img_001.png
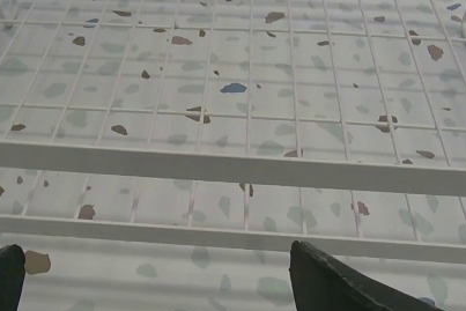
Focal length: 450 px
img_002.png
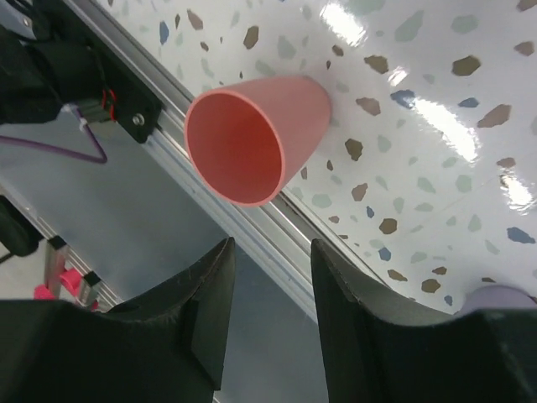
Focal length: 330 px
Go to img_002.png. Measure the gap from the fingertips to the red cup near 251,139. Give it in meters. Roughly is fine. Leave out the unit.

0.13

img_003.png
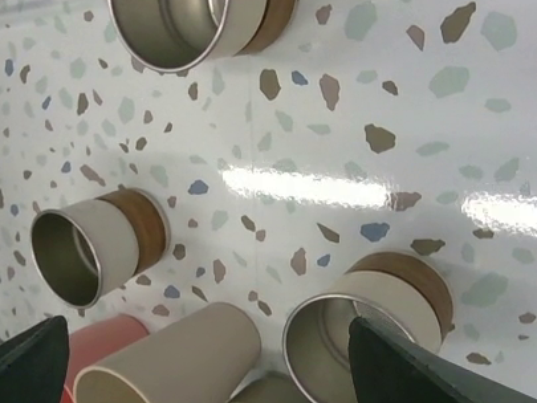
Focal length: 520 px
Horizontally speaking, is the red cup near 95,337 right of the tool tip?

No

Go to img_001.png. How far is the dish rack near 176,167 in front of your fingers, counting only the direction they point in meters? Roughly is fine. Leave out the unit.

0.05

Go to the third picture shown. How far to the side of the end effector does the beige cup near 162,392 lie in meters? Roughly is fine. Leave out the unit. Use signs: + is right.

-0.03

